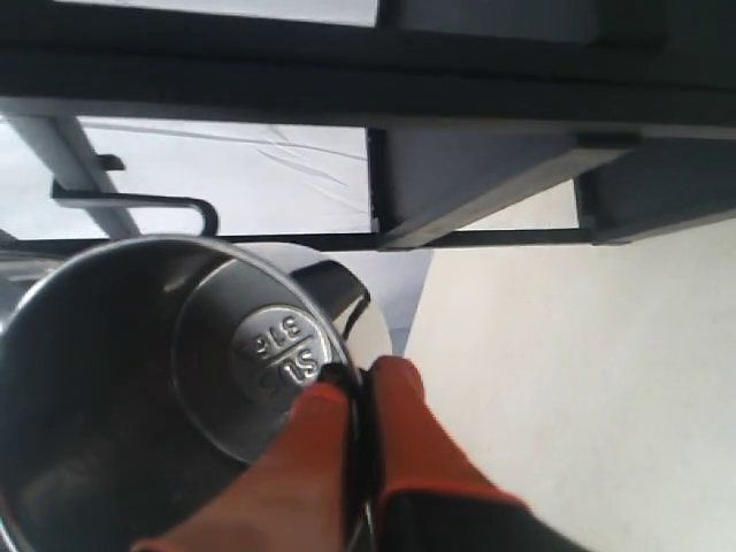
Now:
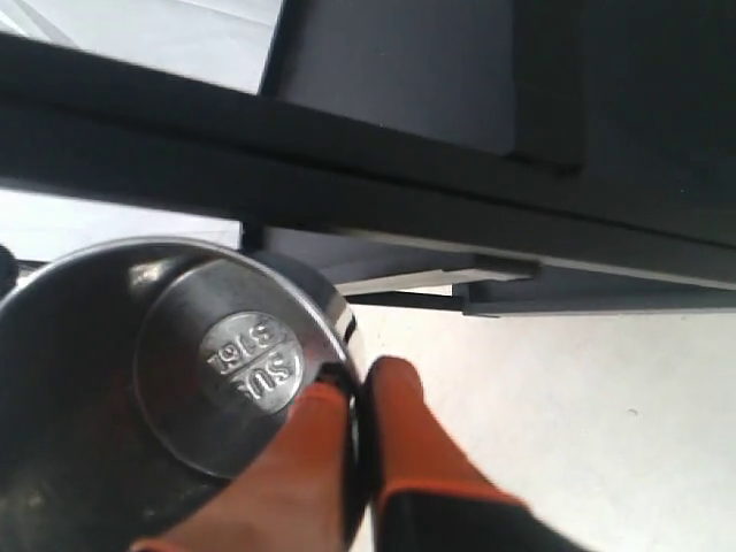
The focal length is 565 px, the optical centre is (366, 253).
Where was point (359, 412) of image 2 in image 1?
on the gripper
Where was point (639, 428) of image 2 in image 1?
out of view
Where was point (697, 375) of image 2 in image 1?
out of view
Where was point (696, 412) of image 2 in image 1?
out of view
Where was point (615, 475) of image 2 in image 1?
out of view
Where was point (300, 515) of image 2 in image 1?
on the gripper
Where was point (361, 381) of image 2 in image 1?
on the gripper
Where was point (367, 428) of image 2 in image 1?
on the gripper
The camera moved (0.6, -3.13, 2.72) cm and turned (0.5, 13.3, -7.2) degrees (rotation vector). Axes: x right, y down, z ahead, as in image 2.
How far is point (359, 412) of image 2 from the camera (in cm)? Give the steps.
Match in image 1: it moves with the camera, so can't triangulate
Depth by eye: about 10.7 cm
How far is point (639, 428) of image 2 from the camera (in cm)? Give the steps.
Match in image 1: out of view, so can't triangulate
Depth by eye: about 28.3 cm
